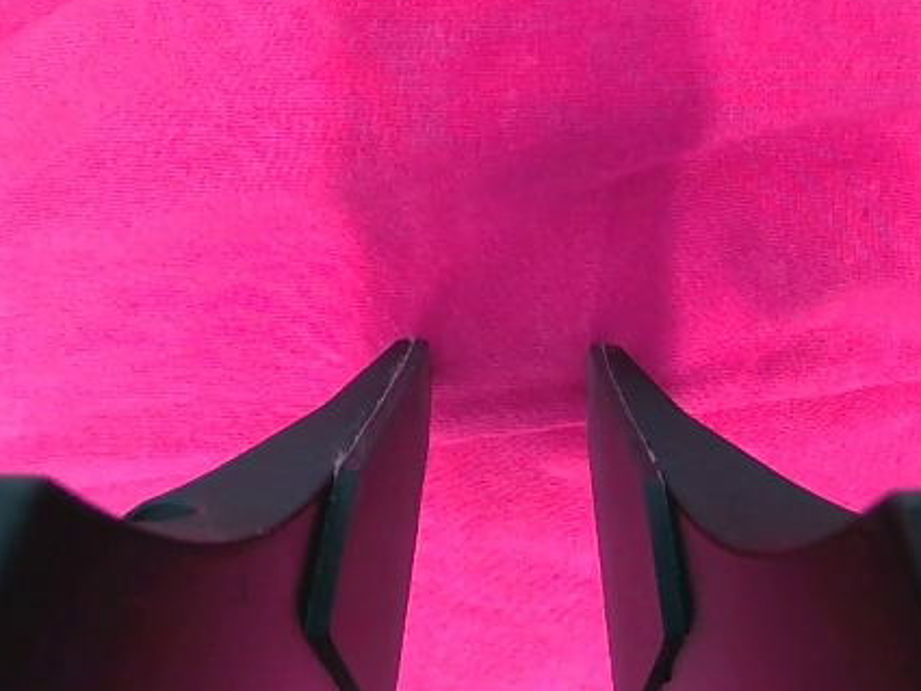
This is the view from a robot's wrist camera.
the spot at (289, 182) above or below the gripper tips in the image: Above
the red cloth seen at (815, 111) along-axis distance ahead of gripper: 2.1 cm
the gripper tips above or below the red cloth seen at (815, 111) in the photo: Below
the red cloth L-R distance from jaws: Right by 4.9 cm
